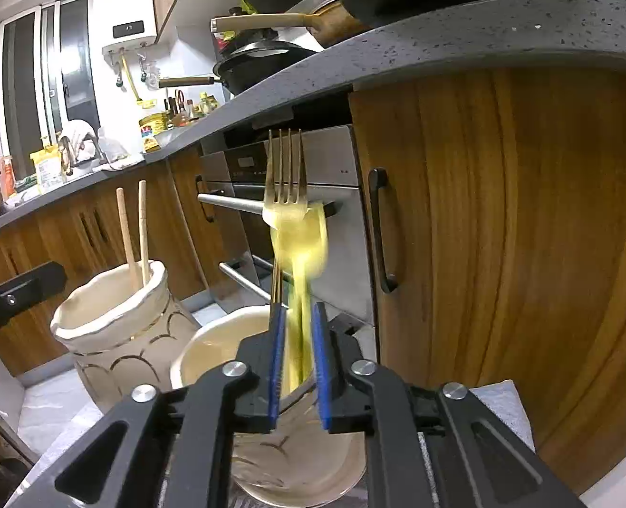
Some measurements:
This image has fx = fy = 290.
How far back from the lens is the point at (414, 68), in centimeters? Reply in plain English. The distance between the lens and the point at (414, 68) is 19.8 cm.
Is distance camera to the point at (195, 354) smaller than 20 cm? yep
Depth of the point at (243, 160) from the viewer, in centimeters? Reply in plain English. From the viewpoint of this photo, the point at (243, 160) is 54.7 cm away.
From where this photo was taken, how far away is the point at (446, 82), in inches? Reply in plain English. The camera sees the point at (446, 82) at a depth of 7.8 in.
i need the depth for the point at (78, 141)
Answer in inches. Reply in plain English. The distance between the lens and the point at (78, 141) is 41.0 in.
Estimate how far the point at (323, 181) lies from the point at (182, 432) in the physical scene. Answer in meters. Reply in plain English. Between the point at (182, 432) and the point at (323, 181), the distance is 0.362 m.
